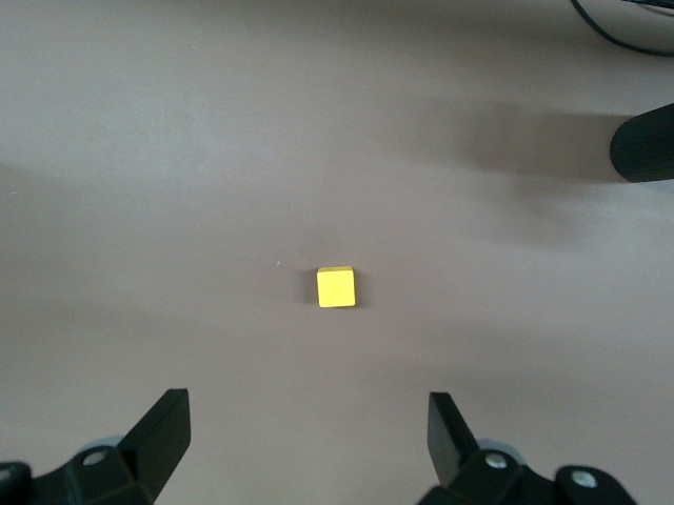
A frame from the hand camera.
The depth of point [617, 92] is 22.7 in.
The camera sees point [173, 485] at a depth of 25.4 in.
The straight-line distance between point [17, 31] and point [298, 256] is 20.2 in.
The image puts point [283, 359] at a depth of 24.5 in.
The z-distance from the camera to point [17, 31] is 22.8 in.
